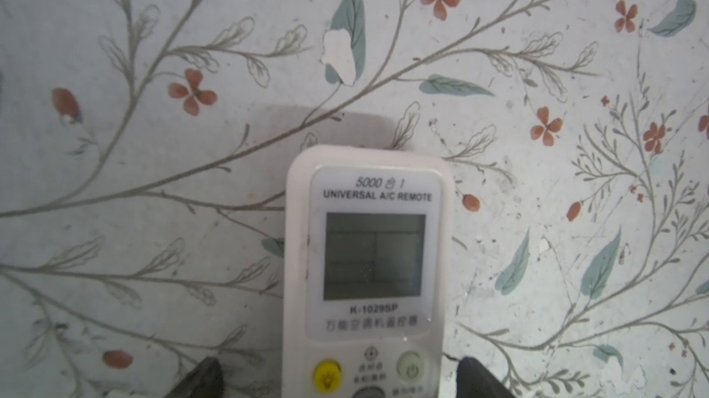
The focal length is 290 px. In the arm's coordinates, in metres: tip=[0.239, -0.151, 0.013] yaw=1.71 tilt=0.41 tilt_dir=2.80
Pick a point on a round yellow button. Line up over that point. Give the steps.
Round yellow button: at (327, 371)
Spot straight below the gripper: (336, 375)
Gap right in the picture ~ -0.006 m
Gap up in the picture ~ 0.010 m
Picture right, in the arm's axes = (cos(yaw), sin(yaw)) = (cos(1.71), sin(1.71)) = (-0.139, 0.990)
Picture up, in the arm's axes = (-sin(yaw), cos(yaw)) = (-0.990, -0.139)
Move = gap right * picture right + gap up * picture up = -0.006 * (-0.139, 0.990) + 0.010 * (-0.990, -0.139) = (-0.009, -0.007) m
Target = tip + move = (0.239, -0.151) + (-0.009, -0.007) = (0.230, -0.158) m
Distance to move = sqrt((-0.009)**2 + (-0.007)**2) = 0.011 m
Already lined up (within 0.02 m)? 0.011 < 0.02, so yes
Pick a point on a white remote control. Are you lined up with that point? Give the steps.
White remote control: at (368, 202)
Spot straight below the gripper: (336, 375)
Gap right in the picture ~ 0.007 m
Gap up in the picture ~ 0.052 m
Picture right, in the arm's axes = (cos(yaw), sin(yaw)) = (cos(1.71), sin(1.71)) = (-0.139, 0.990)
Picture up, in the arm's axes = (-sin(yaw), cos(yaw)) = (-0.990, -0.139)
Move = gap right * picture right + gap up * picture up = 0.007 * (-0.139, 0.990) + 0.052 * (-0.990, -0.139) = (-0.052, 0.000) m
Target = tip + move = (0.239, -0.151) + (-0.052, 0.000) = (0.187, -0.151) m
Distance to move = sqrt((-0.052)**2 + 0.000**2) = 0.052 m
Lined up (within 0.02 m)? 0.052 >= 0.02, so no
